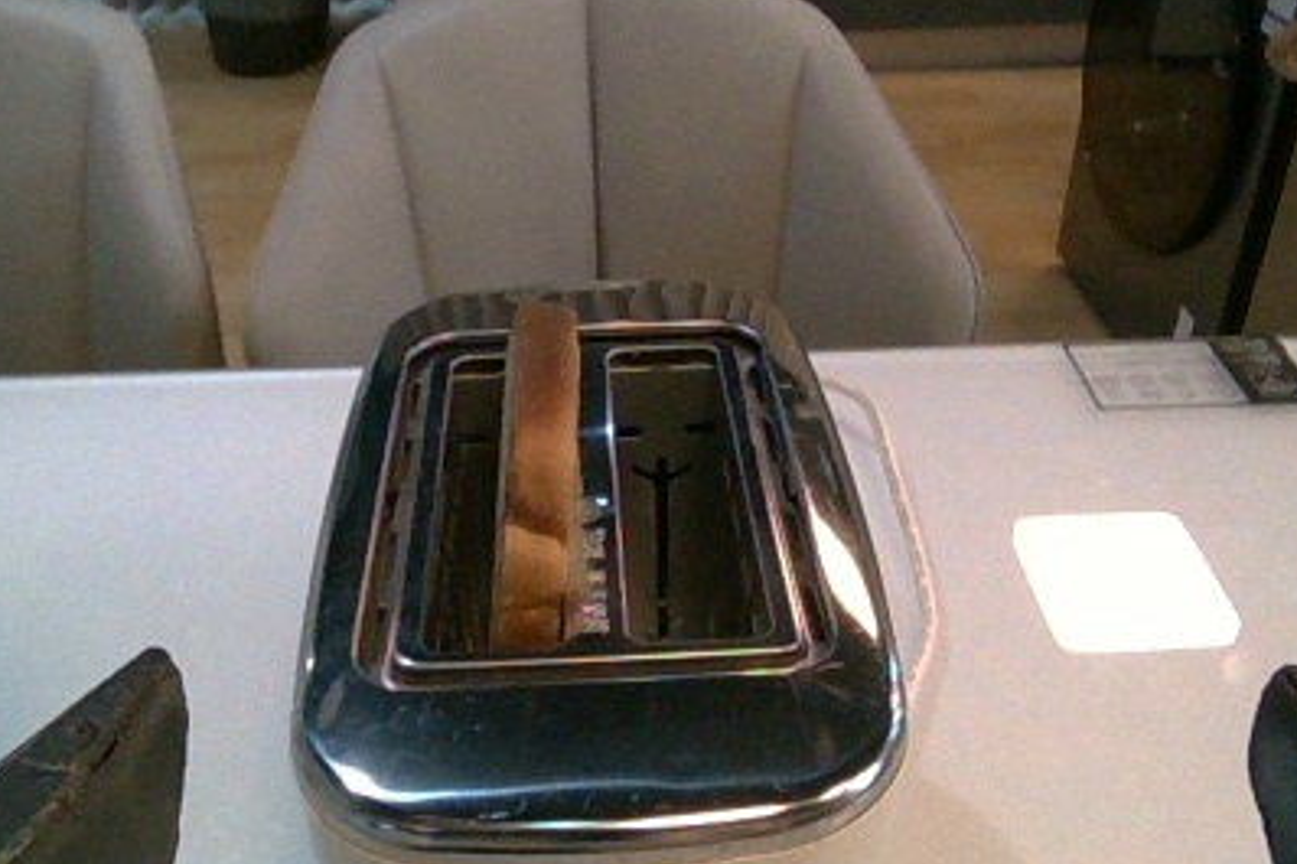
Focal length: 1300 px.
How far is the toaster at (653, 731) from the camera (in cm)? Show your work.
True size ≈ 14.2 cm
Endpoints: (294, 731), (904, 731)
Size in the image = 904 - 294 = 610 px
Depth = focal length * true size / size in the image = 1300 * 14.2 / 610 = 30.3 cm
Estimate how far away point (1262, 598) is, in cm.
62.1
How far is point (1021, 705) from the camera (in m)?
0.562
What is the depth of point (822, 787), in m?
0.287
